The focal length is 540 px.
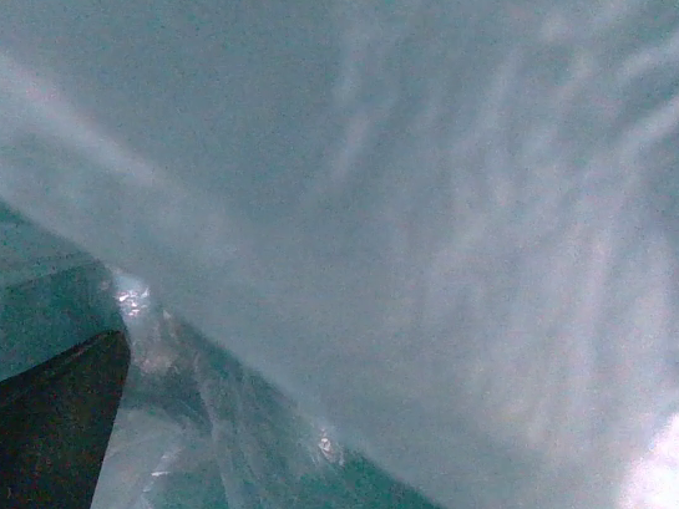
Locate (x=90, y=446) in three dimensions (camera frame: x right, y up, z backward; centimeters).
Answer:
(-5.6, -4.3, -11.7)

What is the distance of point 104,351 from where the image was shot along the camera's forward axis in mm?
127

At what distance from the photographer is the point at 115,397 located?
0.134m

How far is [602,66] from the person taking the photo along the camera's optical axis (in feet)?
0.602

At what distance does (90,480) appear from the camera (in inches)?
4.62

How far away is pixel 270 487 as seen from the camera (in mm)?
154

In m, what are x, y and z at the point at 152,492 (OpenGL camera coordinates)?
(-0.053, -0.067, -0.147)

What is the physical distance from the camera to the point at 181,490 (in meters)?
0.150

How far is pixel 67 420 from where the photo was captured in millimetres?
107

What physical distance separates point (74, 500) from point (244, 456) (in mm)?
53

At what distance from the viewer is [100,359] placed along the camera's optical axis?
0.124m

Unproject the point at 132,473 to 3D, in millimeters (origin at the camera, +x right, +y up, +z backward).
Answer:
(-57, -61, -144)

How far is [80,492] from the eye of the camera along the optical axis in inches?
4.42
